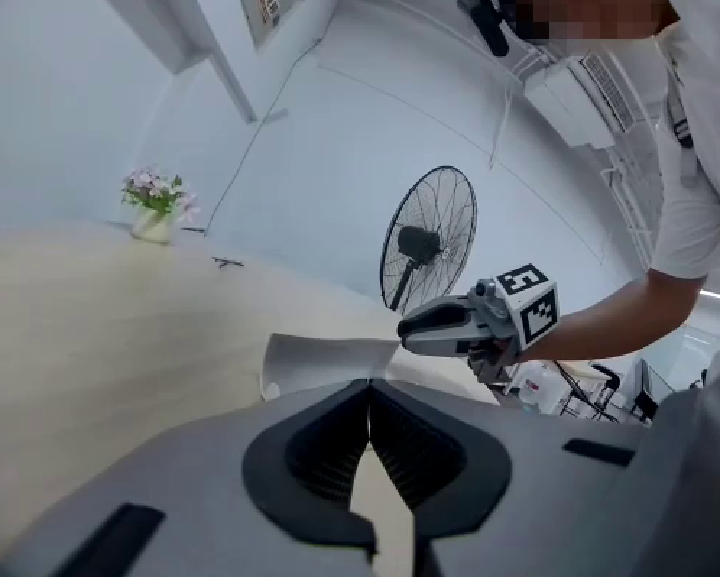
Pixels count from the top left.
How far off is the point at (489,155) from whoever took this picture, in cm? about 166.5cm
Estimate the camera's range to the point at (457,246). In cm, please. about 109.0cm
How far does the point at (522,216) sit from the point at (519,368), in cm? about 174.8cm
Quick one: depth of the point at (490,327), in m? about 0.228m
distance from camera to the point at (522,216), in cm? about 187.5cm
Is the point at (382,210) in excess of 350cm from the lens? no
